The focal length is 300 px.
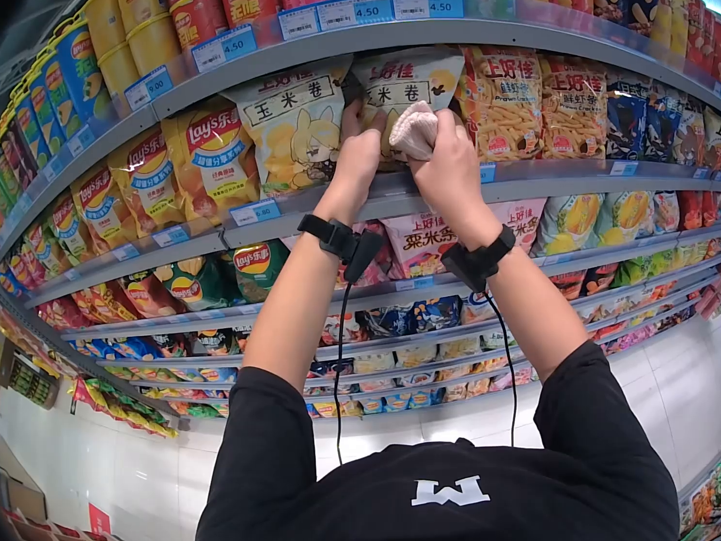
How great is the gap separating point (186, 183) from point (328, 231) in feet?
0.84

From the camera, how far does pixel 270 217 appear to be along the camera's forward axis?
44.6cm

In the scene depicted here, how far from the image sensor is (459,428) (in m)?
1.28

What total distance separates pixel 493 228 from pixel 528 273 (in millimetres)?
67

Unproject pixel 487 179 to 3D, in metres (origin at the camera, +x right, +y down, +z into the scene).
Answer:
(0.186, -0.137, 0.399)

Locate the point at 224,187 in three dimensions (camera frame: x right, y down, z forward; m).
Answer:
(-0.205, -0.123, 0.401)

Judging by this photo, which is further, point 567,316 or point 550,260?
point 550,260

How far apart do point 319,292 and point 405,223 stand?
228 mm

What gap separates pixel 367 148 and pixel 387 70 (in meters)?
0.13

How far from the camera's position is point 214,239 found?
1.492 ft

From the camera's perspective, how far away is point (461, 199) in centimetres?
30.6

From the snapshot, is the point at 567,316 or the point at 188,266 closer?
the point at 567,316

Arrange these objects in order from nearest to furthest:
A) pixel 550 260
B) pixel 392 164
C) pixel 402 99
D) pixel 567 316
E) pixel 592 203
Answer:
pixel 567 316 < pixel 402 99 < pixel 392 164 < pixel 592 203 < pixel 550 260

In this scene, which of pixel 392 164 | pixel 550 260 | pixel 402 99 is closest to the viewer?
pixel 402 99

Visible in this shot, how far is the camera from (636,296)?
2.538 feet

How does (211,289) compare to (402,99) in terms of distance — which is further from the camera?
(211,289)

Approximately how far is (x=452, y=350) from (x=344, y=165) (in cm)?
77.1

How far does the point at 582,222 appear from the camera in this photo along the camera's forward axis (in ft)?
1.56

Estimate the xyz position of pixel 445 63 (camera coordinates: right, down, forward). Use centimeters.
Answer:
(9.6, -25.2, 28.5)

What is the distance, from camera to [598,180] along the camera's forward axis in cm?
40.7

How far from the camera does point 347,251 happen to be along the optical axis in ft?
1.16

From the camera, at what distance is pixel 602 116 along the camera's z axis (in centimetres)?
31.2

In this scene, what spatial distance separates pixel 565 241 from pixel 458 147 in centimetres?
39.5
